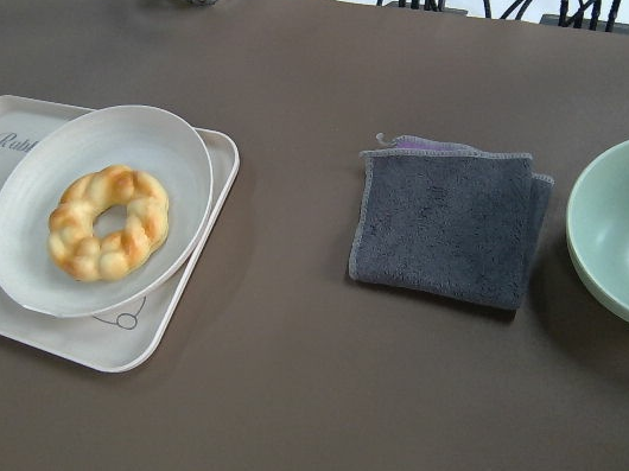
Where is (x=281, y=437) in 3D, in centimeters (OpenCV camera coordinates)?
(-2.2, 13.6, 36.6)

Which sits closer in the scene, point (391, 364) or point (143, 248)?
point (391, 364)

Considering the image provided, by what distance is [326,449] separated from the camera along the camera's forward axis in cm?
35.6

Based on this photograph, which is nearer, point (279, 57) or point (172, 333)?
point (172, 333)

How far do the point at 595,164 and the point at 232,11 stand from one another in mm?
390

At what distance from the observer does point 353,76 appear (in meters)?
0.498

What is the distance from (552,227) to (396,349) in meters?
0.143

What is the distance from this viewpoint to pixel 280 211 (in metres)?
0.447

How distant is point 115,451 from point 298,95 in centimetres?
32.8

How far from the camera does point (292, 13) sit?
1.806 ft

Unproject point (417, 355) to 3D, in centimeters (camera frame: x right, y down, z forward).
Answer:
(7.0, 8.2, 37.3)

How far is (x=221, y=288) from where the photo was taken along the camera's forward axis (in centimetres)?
42.5

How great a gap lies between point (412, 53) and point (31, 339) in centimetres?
40.3

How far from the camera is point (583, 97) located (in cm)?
43.9

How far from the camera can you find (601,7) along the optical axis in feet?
1.781

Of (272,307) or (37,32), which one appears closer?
(272,307)

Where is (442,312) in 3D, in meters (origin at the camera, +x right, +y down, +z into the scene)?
(0.090, 0.054, 0.383)

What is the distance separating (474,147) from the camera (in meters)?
0.438

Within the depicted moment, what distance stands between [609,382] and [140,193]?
1.200ft

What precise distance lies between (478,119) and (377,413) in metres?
0.249

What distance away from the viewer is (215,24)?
567 millimetres

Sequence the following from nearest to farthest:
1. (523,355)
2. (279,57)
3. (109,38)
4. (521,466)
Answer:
(521,466) → (523,355) → (279,57) → (109,38)

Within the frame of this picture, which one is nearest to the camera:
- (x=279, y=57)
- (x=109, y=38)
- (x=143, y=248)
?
(x=143, y=248)
